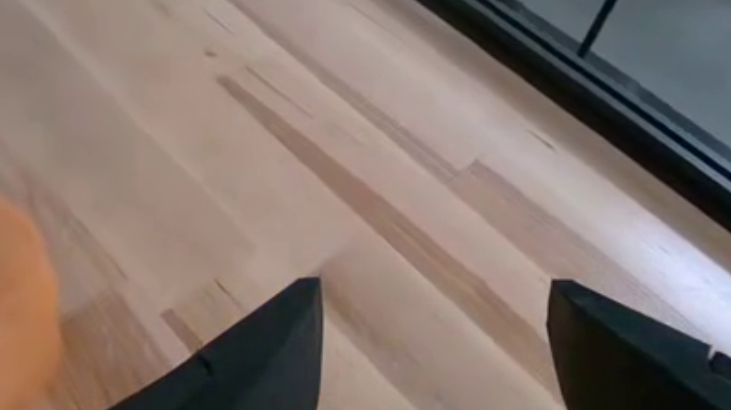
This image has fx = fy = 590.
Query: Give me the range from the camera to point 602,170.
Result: ~298 millimeters.
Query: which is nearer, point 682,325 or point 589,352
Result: Point 589,352.
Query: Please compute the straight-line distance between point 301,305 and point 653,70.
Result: ~1931 millimeters.
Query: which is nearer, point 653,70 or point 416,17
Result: Point 416,17.
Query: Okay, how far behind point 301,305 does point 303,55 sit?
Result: ~222 millimeters.
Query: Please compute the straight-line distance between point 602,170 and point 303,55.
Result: ~166 millimeters.
